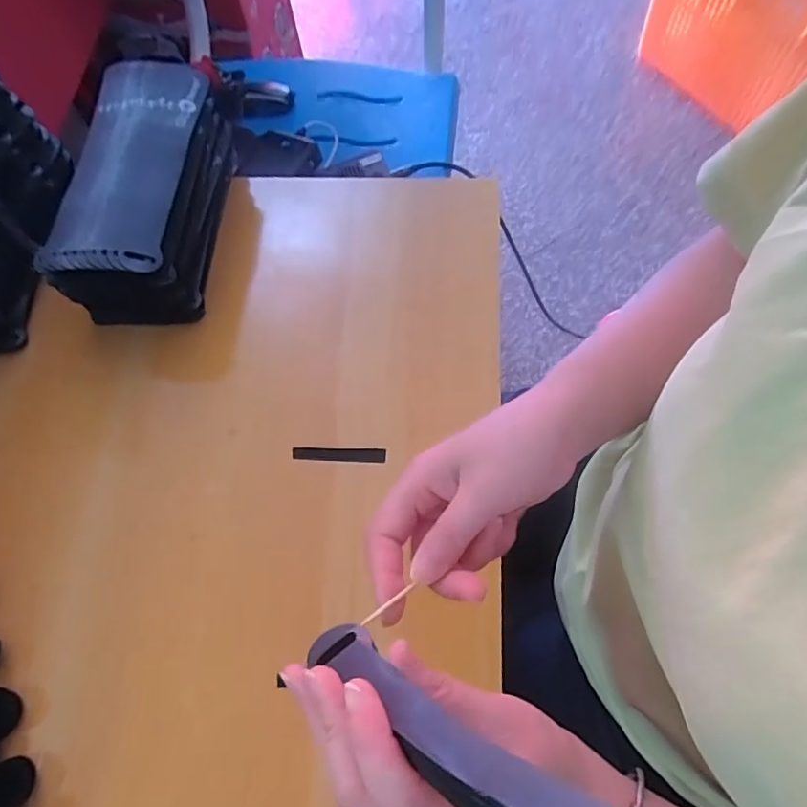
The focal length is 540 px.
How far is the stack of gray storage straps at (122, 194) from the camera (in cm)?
45.0
